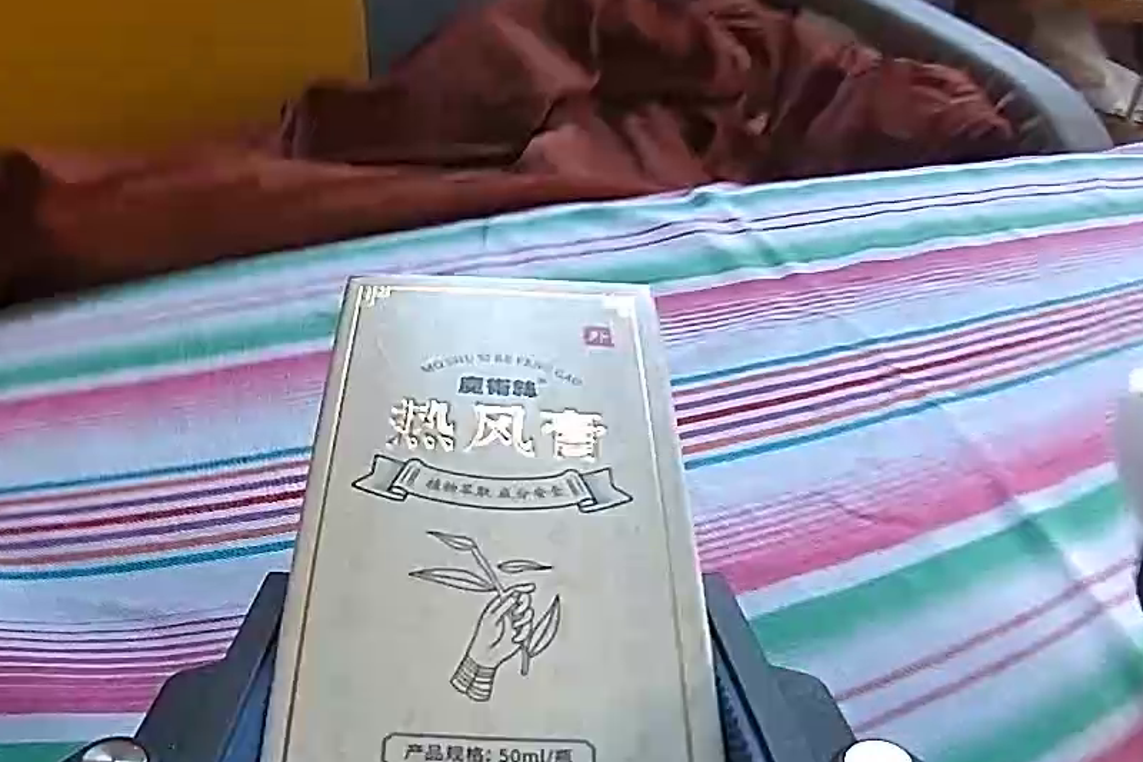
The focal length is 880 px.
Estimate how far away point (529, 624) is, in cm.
10.0
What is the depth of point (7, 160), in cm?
28.5
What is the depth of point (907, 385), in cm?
23.5
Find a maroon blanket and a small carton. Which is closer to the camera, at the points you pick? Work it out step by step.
Maroon blanket: pixel (586, 85), depth ≈ 44.7 cm
Small carton: pixel (492, 724), depth ≈ 9.0 cm
Depths: 9.0 < 44.7
Closer: small carton
